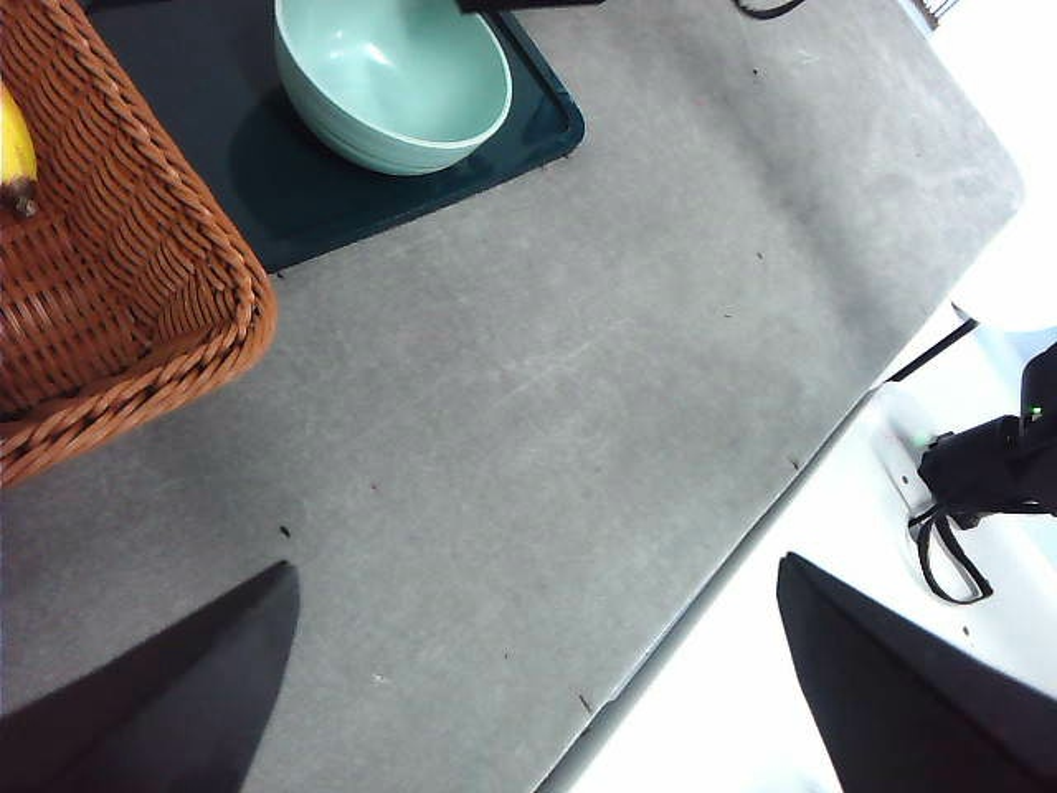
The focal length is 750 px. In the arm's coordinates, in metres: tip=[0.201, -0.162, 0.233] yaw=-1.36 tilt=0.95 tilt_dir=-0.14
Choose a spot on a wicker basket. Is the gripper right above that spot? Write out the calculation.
Wicker basket: pixel (137, 301)
Going straight down, the gripper lands at: (307, 718)
Error right in the picture ≈ -0.094 m
Error up in the picture ≈ 0.147 m
Picture right, in the arm's axes = (cos(yaw), sin(yaw)) = (cos(-1.36), sin(-1.36)) = (0.209, -0.978)
Picture up, in the arm's axes = (-sin(yaw), cos(yaw)) = (0.978, 0.209)
Move = error right × picture right + error up × picture up = -0.094 × (0.209, -0.978) + 0.147 × (0.978, 0.209) = (0.124, 0.123) m
Target = tip + move = (0.201, -0.162) + (0.124, 0.123) = (0.325, -0.039) m
Distance to move = √(0.124² + 0.123²) = 0.175 m
Lined up (within 0.02 m)? 0.175 ≥ 0.02, so no
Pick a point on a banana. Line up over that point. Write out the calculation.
Banana: pixel (17, 144)
Going straight down, the gripper lands at: (307, 718)
Error right in the picture ≈ -0.143 m
Error up in the picture ≈ 0.179 m
Picture right, in the arm's axes = (cos(yaw), sin(yaw)) = (cos(-1.36), sin(-1.36)) = (0.209, -0.978)
Picture up, in the arm's axes = (-sin(yaw), cos(yaw)) = (0.978, 0.209)
Move = error right × picture right + error up × picture up = -0.143 × (0.209, -0.978) + 0.179 × (0.978, 0.209) = (0.145, 0.177) m
Target = tip + move = (0.201, -0.162) + (0.145, 0.177) = (0.346, 0.015) m
Distance to move = √(0.145² + 0.177²) = 0.229 m
Already lined up (within 0.02 m)? 0.229 ≥ 0.02, so no
